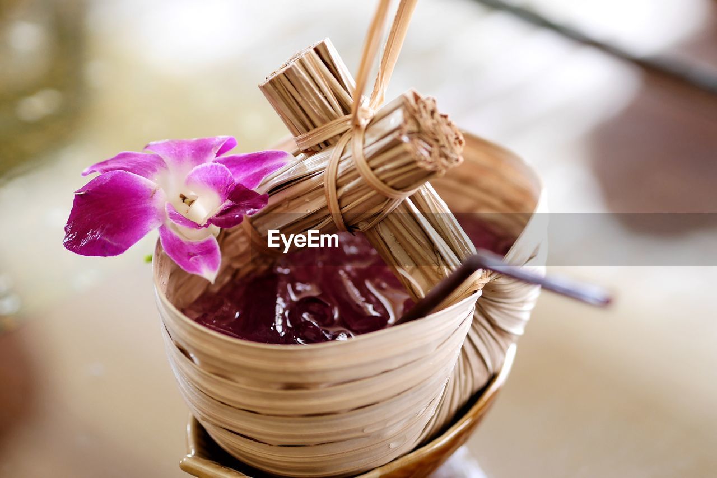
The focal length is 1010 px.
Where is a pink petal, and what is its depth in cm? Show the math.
Pixel: (112, 214)
Opposite edges: (64, 243), (158, 186)
Span in the image = √((158 - 64)² + (243 - 186)²) = 110 px
True span ≈ 2.8 cm
Distance from the camera = focal length · true span / span in the image = 1010 · 2.8 / 110 = 25.7 cm
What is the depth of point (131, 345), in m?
0.359
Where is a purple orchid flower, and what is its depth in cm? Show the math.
Pixel: (169, 198)
Opposite edges: (66, 226), (289, 158)
Span in the image = √((289 - 66)² + (226 - 158)²) = 233 px
True span ≈ 6.0 cm
Distance from the camera = focal length · true span / span in the image = 1010 · 6.0 / 233 = 26.0 cm
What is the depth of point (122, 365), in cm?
35.2
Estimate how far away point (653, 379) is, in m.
0.343
